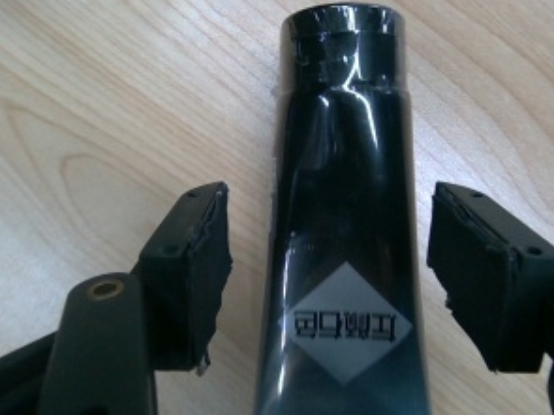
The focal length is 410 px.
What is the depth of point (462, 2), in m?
0.149
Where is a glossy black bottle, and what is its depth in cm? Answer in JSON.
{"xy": [340, 367], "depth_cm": 8.9}
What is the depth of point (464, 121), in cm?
14.6
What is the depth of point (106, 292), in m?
0.067
